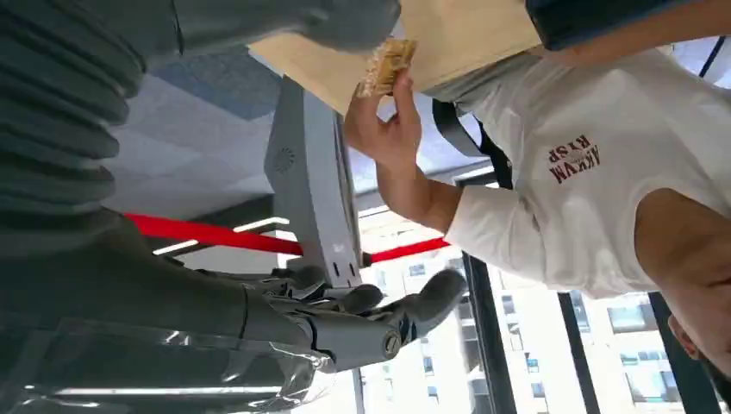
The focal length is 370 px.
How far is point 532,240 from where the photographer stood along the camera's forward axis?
571mm
